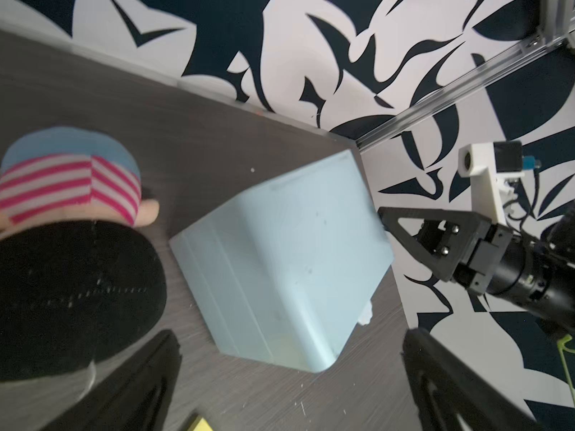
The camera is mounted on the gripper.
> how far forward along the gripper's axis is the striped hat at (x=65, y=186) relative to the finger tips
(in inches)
Approx. 3.8in.
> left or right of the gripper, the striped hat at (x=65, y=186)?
Left.
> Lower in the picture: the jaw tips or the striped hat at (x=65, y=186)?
The jaw tips.
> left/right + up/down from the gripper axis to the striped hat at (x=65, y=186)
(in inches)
Left 6.1in, up 0.9in.
